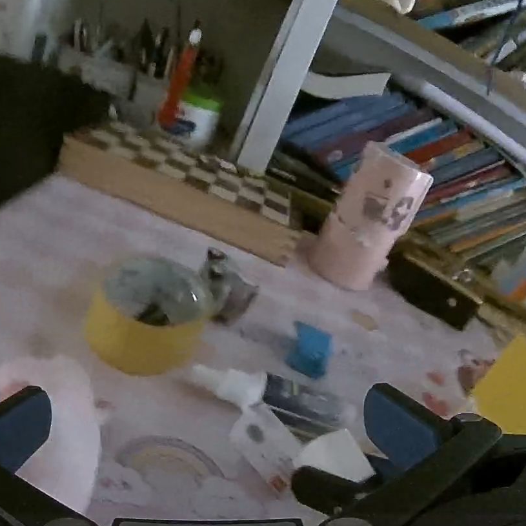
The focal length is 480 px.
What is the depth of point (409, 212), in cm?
51.1
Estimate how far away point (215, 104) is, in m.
0.69
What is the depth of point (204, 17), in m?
0.80
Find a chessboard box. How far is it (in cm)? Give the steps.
Location: (159, 186)
Edges: (66, 137), (300, 234)
Apparent span = √((300 − 66)² + (234 − 137)²) = 253 px
Actual span ≈ 28.3 cm
Distance = focal length × actual span / apparent span = 480 × 28.3 / 253 = 53.7 cm
